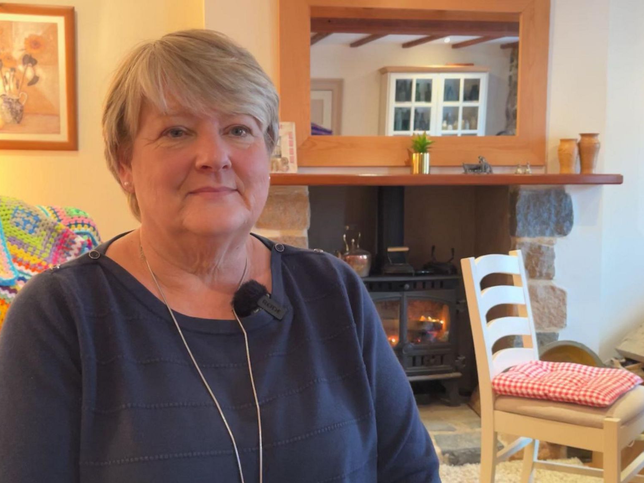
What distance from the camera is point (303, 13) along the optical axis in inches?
107

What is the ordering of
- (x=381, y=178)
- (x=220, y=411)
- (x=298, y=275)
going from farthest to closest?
1. (x=381, y=178)
2. (x=298, y=275)
3. (x=220, y=411)

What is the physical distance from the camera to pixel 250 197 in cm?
98

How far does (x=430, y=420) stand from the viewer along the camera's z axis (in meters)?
2.90

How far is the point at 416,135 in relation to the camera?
2873 mm

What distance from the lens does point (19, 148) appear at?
280cm

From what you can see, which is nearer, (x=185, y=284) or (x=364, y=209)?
(x=185, y=284)

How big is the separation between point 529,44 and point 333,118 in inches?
36.5

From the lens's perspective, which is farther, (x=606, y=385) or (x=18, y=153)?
(x=18, y=153)

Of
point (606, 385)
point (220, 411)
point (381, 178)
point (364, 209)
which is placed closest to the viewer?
point (220, 411)

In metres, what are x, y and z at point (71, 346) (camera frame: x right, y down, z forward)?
(-0.34, 0.14, 0.87)

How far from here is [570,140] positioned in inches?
111

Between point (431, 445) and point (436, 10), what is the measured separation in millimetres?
2222

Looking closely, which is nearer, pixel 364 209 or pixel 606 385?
pixel 606 385

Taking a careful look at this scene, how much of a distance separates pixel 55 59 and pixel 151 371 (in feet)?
7.64

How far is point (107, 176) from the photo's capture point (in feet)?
9.47

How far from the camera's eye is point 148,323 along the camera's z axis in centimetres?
92

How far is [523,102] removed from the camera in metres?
2.88

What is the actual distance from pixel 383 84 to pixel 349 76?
16cm

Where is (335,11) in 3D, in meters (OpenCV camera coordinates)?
(0.06, -0.99, 2.77)

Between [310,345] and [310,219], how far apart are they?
84.2 inches

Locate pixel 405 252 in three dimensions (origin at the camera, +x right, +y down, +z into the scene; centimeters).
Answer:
(39, 5, 302)

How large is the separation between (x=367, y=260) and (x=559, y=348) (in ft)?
3.12
